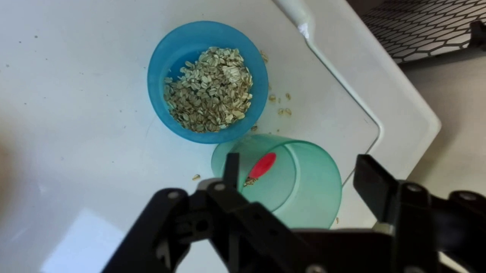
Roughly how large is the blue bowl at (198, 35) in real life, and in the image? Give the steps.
True size ≈ 12.2 cm
Edges: (207, 21), (207, 143)
Apparent size = 143 - 21 = 122 px
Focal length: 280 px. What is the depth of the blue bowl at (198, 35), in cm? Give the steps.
Distance = focal length * true size / apparent size = 280 * 12.2 / 122 = 28.0 cm
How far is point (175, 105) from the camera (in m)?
0.290
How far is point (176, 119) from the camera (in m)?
0.291
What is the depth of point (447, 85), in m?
0.579
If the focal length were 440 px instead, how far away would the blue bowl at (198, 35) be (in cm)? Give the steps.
Distance = focal length * true size / apparent size = 440 * 12.2 / 122 = 44.0 cm
